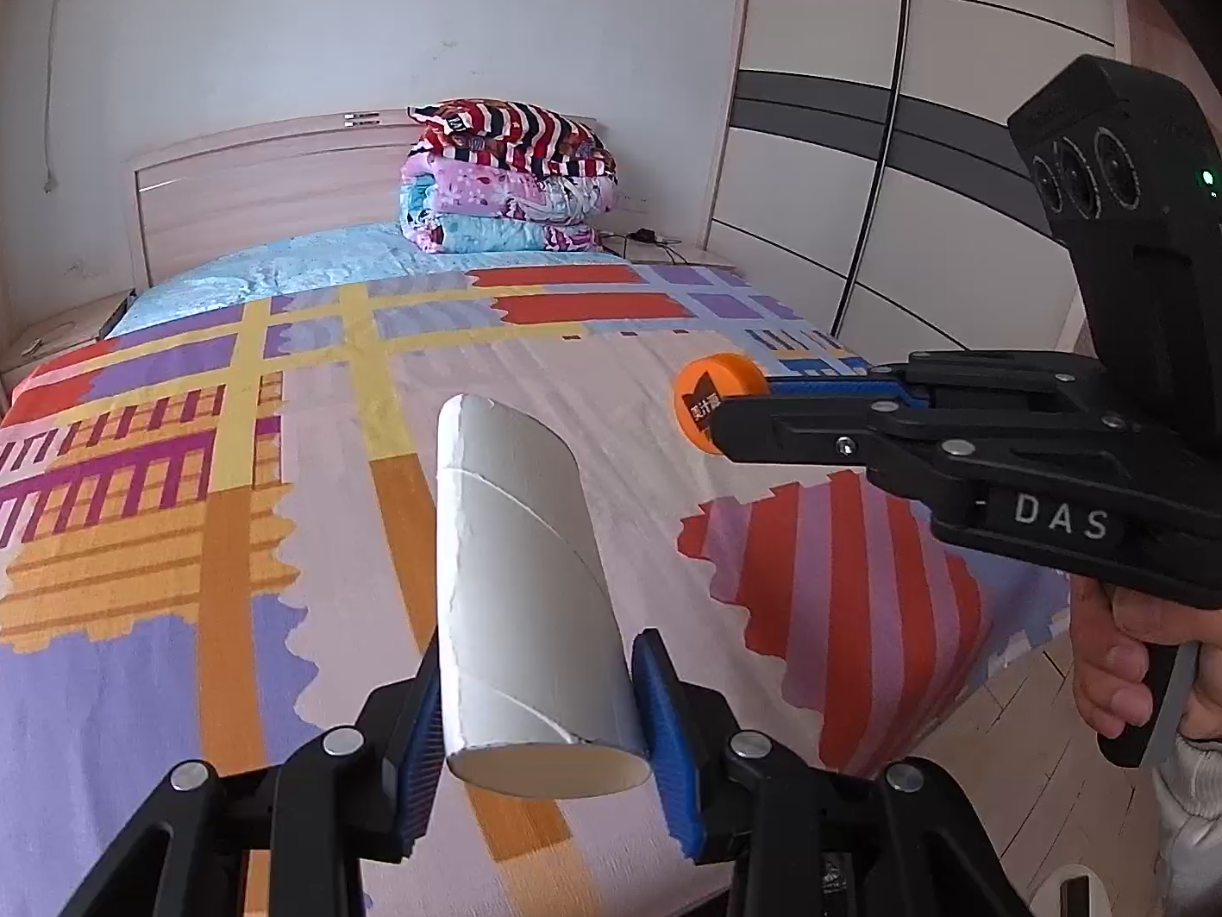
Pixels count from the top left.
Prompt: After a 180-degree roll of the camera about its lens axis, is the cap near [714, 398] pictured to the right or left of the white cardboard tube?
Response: Left

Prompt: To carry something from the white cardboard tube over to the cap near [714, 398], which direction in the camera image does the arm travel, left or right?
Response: Right

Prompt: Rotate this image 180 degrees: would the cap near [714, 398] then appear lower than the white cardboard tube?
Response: Yes

